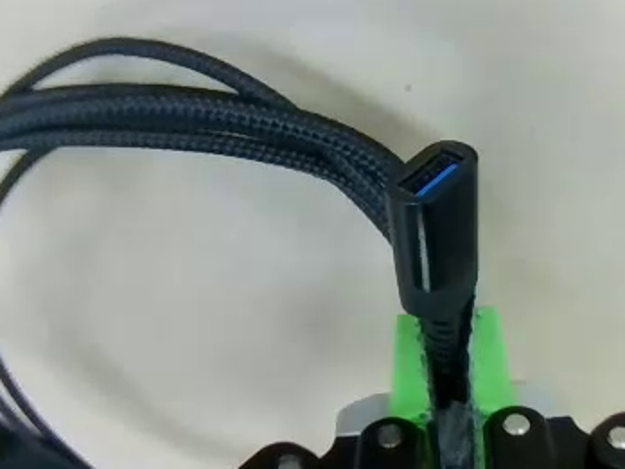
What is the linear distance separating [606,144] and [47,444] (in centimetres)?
24.8

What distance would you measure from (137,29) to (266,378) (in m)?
0.126

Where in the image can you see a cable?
[139,128]

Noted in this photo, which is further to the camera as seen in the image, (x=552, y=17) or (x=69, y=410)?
(x=69, y=410)

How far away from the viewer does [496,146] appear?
6.91 inches

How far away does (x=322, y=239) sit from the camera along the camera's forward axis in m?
0.197

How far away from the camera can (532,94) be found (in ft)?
0.548

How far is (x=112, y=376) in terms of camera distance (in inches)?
9.36

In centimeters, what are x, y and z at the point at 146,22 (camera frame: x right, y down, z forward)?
(-4.6, -5.8, 16.9)

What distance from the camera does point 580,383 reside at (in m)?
0.214

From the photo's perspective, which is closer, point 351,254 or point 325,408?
point 351,254

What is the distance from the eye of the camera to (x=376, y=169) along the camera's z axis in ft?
0.494

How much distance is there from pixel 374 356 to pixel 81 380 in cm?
11.5

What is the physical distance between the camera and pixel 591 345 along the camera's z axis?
0.206 meters

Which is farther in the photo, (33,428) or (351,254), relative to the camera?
(33,428)

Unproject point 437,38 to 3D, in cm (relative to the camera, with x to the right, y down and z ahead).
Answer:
(3.2, -5.1, 16.2)

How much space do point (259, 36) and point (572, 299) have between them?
12.6cm

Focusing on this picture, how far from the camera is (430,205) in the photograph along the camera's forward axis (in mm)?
111
